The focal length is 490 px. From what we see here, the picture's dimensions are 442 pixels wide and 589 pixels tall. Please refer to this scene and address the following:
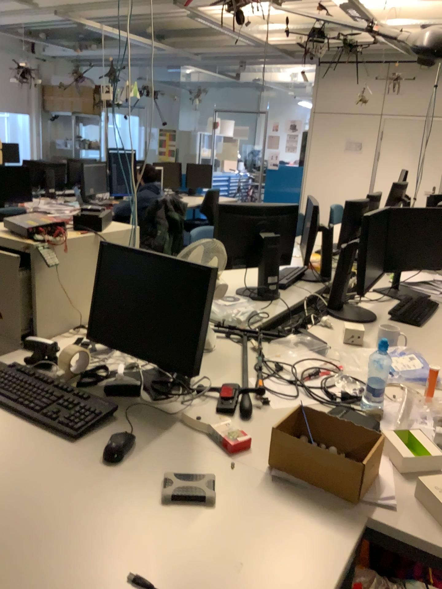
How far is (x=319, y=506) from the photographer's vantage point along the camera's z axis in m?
1.12

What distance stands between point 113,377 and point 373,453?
33.3 inches

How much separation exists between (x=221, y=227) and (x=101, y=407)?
139 centimetres

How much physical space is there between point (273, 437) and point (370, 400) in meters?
0.50

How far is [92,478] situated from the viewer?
114 centimetres

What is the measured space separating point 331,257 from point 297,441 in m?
2.07

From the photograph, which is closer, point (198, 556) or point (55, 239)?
point (198, 556)

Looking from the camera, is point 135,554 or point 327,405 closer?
point 135,554

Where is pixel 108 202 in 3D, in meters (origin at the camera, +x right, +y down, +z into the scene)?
(-0.50, -0.38, 2.21)

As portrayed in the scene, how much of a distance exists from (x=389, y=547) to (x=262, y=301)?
55.0 inches

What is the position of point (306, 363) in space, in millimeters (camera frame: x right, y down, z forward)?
(325, 285, 1860)

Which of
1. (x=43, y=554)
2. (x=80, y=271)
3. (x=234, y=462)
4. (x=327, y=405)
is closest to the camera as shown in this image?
(x=43, y=554)

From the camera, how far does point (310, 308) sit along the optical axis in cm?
252

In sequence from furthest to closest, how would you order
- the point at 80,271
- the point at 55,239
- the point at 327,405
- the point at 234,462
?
1. the point at 80,271
2. the point at 55,239
3. the point at 327,405
4. the point at 234,462

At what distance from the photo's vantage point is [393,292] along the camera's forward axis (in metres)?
2.79

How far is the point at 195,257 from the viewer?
5.76 ft

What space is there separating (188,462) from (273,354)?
752 millimetres

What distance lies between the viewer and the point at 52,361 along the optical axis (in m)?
1.68

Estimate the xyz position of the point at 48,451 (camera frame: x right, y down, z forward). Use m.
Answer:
(-0.43, 0.41, 1.23)

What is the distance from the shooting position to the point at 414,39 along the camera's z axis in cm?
238

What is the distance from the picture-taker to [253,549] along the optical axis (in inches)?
38.5

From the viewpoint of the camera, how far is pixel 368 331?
2.25 meters

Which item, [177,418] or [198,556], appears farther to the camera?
[177,418]
